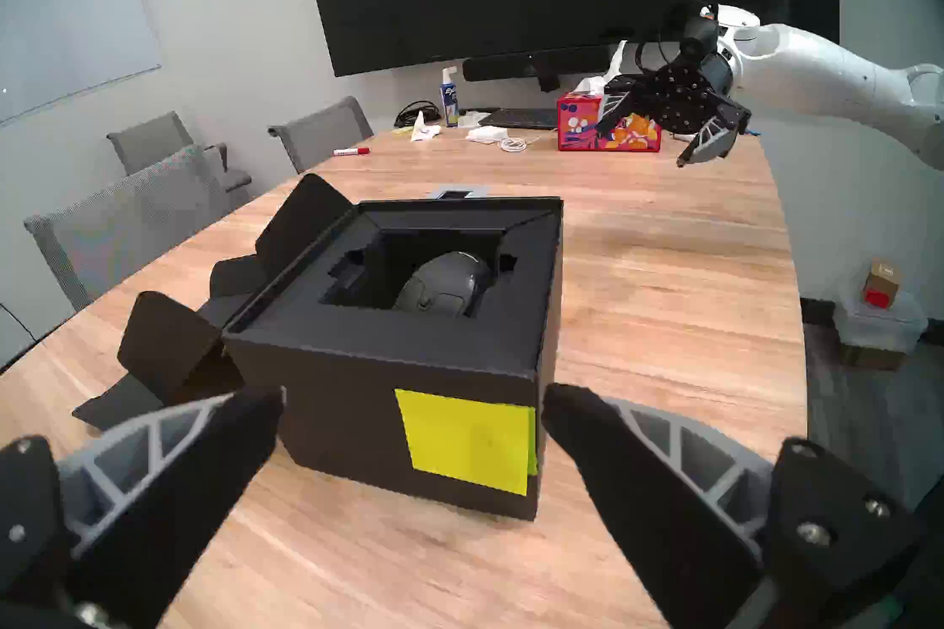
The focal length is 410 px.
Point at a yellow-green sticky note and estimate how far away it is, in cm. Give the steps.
Position in the image: (466, 441)
Edges: (405, 434), (535, 452)
Span in pixels = sqrt((535 - 405)^2 + (452 - 434)^2) = 131 px
Real span ≈ 7.9 cm
Depth = focal length * real span / span in pixels = 410 * 7.9 / 131 = 24.7 cm
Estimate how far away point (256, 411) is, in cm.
9.4
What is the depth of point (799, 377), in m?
0.32
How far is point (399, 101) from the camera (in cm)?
165.9
